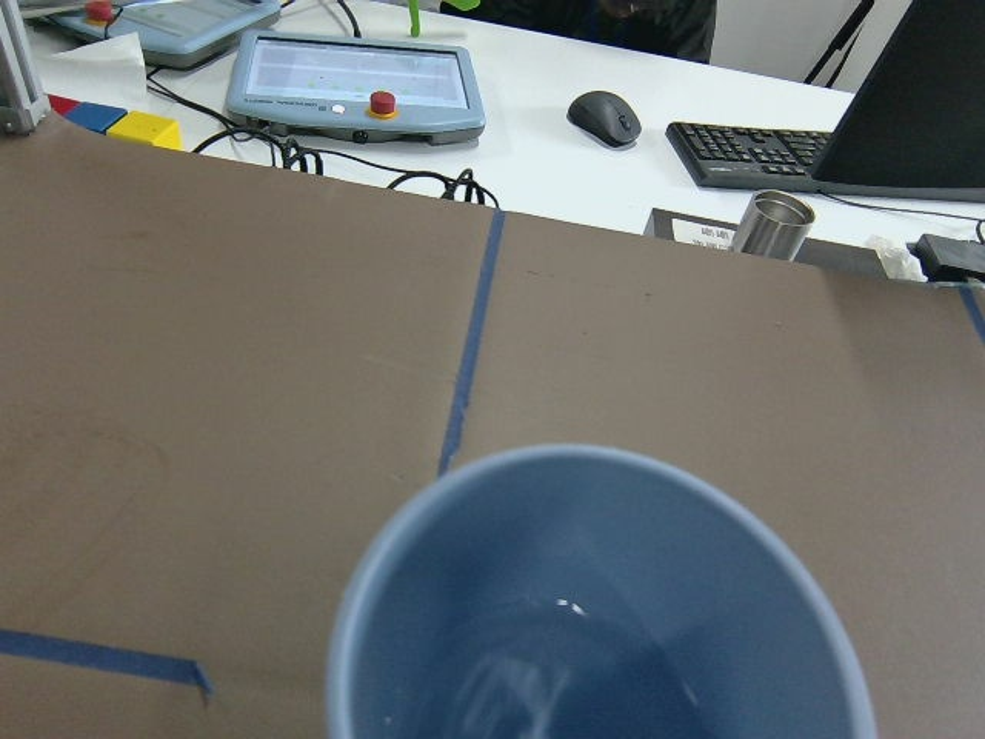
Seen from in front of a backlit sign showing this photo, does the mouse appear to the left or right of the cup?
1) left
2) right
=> 1)
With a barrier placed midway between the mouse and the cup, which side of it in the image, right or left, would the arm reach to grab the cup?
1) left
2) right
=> 2)
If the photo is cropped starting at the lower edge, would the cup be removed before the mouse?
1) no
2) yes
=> 2)
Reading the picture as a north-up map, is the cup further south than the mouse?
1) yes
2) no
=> 1)
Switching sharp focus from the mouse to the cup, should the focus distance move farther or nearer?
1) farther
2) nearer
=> 2)
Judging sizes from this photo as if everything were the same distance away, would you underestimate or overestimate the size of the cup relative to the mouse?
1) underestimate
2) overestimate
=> 2)
